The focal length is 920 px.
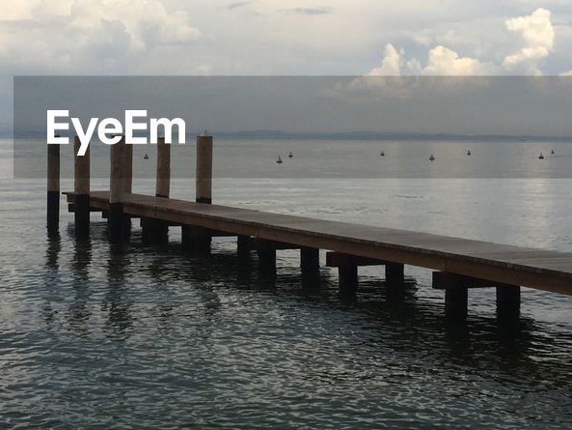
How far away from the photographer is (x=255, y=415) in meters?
11.5

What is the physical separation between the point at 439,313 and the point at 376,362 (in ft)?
14.9

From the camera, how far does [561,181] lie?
75.6m

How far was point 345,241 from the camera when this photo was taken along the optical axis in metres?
20.0

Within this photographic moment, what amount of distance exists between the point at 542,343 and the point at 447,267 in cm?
218

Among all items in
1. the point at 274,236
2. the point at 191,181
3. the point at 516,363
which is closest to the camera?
the point at 516,363

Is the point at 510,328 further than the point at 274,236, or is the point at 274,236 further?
the point at 274,236

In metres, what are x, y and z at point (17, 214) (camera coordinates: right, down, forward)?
(-11.72, 0.00, 39.37)

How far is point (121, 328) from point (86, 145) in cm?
1638

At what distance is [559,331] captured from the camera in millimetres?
17108

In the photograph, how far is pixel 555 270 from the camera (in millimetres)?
15235

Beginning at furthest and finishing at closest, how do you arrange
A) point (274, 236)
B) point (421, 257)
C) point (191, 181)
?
point (191, 181) → point (274, 236) → point (421, 257)

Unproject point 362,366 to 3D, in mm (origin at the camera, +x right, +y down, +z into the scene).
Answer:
(1127, 2271, 14323)

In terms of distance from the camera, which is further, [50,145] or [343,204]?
[343,204]

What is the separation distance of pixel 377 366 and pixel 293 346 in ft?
5.77

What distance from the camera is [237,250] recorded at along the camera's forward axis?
2613cm

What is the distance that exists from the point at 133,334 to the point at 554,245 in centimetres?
1854

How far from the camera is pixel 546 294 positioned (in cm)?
2084

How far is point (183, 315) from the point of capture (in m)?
17.9

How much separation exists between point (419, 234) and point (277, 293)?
134 inches

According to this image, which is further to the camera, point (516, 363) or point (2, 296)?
point (2, 296)

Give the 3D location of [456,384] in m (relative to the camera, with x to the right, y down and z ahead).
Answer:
(2.38, 2.36, 13.50)

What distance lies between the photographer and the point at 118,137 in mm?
29479
